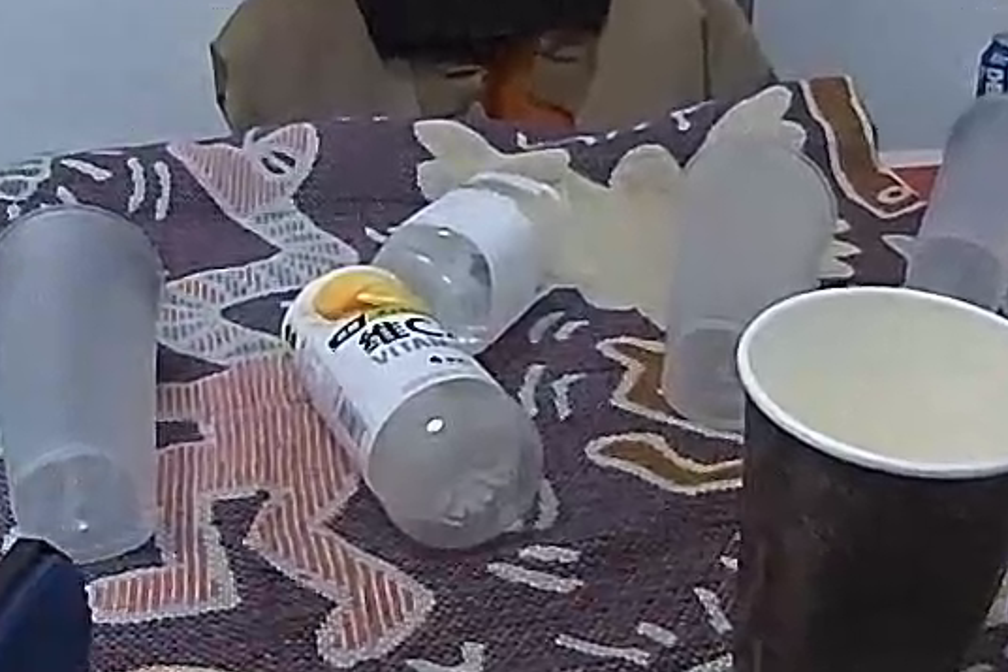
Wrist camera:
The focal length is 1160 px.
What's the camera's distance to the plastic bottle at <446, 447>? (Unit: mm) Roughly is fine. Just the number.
399
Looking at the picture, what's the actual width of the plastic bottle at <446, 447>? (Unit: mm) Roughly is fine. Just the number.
56
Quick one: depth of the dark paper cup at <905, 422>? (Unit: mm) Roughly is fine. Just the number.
266
